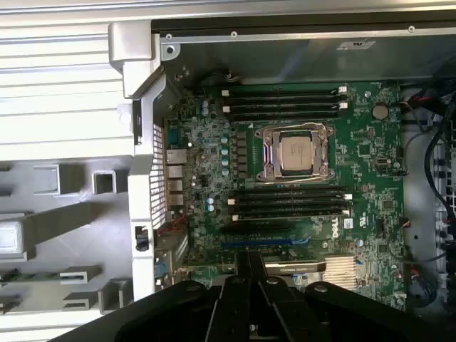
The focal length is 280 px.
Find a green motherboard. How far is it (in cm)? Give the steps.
Position in the image: (224, 167)
Opposite edges: (183, 195), (402, 195)
Apparent span = 402 − 183 = 219 px
Actual span ≈ 28.6 cm
Depth = focal length × actual span ÷ apparent span = 280 × 28.6 ÷ 219 = 36.6 cm
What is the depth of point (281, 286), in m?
0.103
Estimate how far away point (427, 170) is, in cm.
33.1
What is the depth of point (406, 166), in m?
0.363
